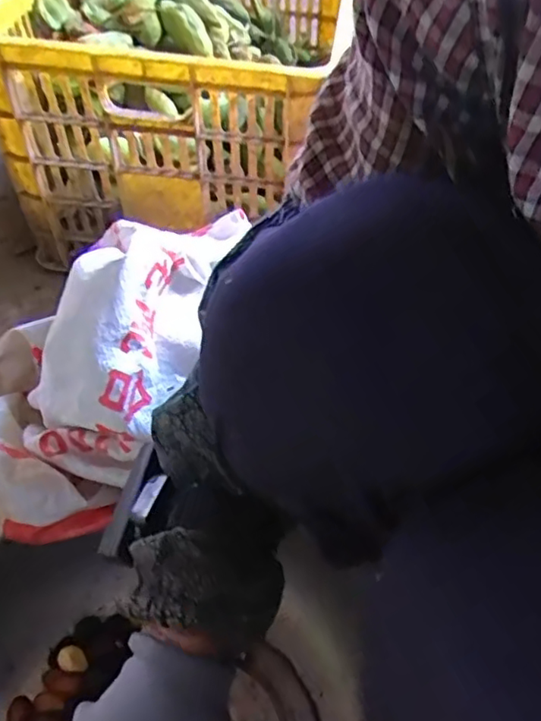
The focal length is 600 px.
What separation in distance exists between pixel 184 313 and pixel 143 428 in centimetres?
9.6

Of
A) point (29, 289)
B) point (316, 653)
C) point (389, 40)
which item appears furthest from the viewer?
point (29, 289)

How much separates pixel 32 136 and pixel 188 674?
679 millimetres

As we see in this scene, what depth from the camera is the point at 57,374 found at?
0.417 meters

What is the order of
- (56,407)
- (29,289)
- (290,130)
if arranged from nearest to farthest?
(56,407), (290,130), (29,289)

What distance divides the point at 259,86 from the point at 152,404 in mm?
409

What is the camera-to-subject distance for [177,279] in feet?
1.456

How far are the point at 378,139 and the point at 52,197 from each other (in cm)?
65.9

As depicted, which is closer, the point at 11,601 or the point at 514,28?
the point at 514,28

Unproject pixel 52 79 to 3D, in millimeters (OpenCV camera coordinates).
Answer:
(-241, -312, 728)

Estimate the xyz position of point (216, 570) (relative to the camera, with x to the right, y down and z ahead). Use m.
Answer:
(-0.025, 0.099, 0.279)

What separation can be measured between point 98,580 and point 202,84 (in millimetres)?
510

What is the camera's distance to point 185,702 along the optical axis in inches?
10.24

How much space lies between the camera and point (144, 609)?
0.929 feet

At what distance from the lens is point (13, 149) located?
77.4cm

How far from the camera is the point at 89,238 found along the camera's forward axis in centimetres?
87.4

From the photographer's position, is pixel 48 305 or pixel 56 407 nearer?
pixel 56 407

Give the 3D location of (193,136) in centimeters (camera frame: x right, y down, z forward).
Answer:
(-8.6, -25.2, 72.2)

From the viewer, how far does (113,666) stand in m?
0.500

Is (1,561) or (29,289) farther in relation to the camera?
(29,289)

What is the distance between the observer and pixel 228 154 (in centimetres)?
73.6

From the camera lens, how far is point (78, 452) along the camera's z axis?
509 mm
